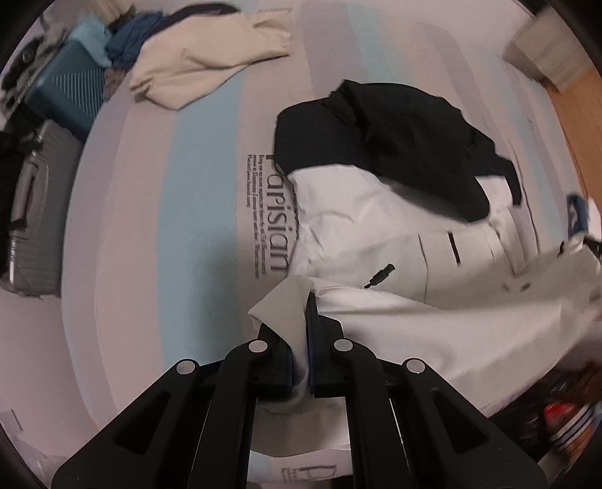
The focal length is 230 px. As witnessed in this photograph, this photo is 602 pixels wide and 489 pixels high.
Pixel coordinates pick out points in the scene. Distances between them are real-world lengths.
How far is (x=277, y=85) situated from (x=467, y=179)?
0.40m

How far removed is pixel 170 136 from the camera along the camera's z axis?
36.6cm

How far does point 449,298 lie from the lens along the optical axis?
314 mm

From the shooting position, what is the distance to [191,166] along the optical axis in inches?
13.98

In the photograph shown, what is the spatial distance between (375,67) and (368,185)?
398 mm

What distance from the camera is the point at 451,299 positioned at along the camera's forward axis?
31.4 centimetres

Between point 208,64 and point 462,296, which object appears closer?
point 462,296

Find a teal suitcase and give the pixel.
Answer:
(72,90)

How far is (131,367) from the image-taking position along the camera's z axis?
275 mm

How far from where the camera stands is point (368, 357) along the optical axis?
0.07 metres

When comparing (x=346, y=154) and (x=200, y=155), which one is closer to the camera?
(x=346, y=154)

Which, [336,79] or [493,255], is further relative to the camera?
[336,79]

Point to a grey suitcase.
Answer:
[26, 222]

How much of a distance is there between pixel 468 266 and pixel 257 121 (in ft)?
1.53

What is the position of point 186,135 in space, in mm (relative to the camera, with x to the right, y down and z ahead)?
(-216, -212, 367)

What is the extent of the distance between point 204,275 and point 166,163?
0.23m

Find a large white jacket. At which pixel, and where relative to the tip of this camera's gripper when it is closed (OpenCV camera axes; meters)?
(376, 226), offset (0.110, -0.064, 0.184)

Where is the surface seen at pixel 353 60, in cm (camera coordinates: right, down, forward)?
(13.6, -46.5, 42.6)

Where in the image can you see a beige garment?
(203, 56)

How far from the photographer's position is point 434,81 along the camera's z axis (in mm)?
434

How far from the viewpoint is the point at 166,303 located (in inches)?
12.11
